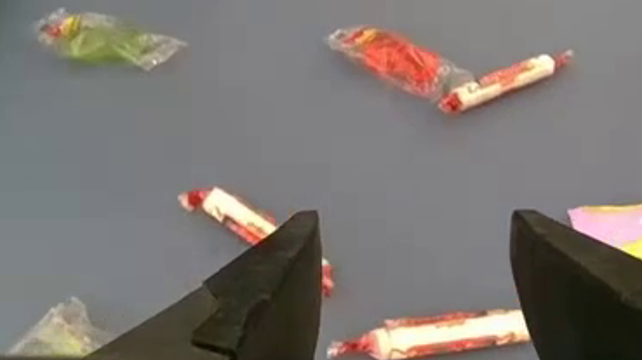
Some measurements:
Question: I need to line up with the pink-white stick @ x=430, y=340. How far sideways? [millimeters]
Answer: The lateral move that lines the hand up with the pink-white stick @ x=430, y=340 is 16 mm right.

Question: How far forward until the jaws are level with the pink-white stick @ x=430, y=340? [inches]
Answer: The along-axis distance from the fingertips to the pink-white stick @ x=430, y=340 works out to 3.3 in.

